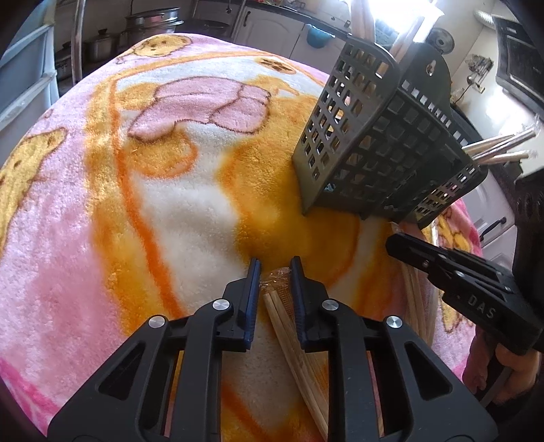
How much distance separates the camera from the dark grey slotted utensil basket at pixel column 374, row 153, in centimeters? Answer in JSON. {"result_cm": 11.3}
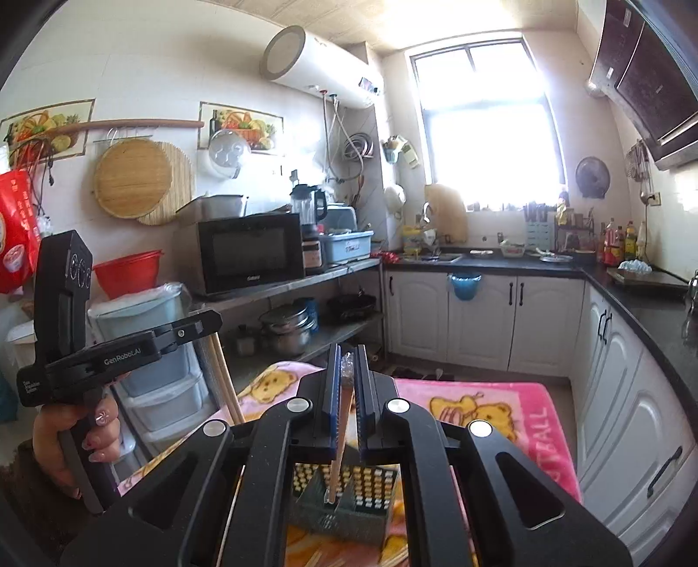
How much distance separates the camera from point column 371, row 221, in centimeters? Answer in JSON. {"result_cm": 197.6}
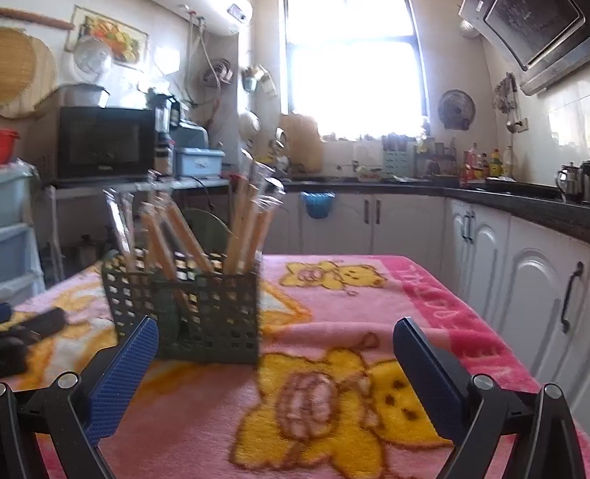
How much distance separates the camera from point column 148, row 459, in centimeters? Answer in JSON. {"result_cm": 14.9}
